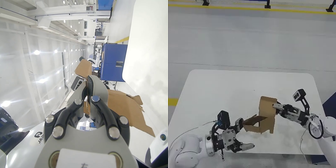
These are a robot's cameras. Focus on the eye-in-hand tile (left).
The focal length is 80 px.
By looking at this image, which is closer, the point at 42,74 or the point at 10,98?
the point at 10,98

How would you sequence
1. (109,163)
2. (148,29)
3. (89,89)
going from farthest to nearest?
(148,29)
(89,89)
(109,163)

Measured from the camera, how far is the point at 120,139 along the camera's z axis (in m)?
0.054

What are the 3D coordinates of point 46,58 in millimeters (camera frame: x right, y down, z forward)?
(-2261, -1572, 4651)

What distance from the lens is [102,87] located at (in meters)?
0.102

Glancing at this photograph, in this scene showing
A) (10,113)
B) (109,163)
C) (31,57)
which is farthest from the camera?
(31,57)

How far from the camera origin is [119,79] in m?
1.368

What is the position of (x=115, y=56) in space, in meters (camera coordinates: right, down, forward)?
(0.552, -0.453, 1.252)

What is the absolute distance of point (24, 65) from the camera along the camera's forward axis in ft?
11.319

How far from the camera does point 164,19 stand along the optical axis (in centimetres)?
25.6

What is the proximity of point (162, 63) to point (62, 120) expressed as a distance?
1.304 feet

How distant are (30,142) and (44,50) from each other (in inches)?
204.35

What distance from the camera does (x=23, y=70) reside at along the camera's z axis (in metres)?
3.445

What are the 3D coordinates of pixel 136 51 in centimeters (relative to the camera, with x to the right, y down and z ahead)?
(34.4, -21.1, 47.4)

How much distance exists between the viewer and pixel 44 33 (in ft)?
14.553

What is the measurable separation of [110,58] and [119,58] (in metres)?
0.142

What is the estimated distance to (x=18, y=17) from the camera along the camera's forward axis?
273.9cm

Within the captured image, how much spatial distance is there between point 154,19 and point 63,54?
21.496 ft

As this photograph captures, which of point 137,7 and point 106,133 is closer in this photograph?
point 106,133

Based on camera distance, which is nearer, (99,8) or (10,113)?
(10,113)

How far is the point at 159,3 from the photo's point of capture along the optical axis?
268 millimetres

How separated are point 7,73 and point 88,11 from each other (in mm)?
5283

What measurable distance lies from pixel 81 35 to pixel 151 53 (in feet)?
27.657
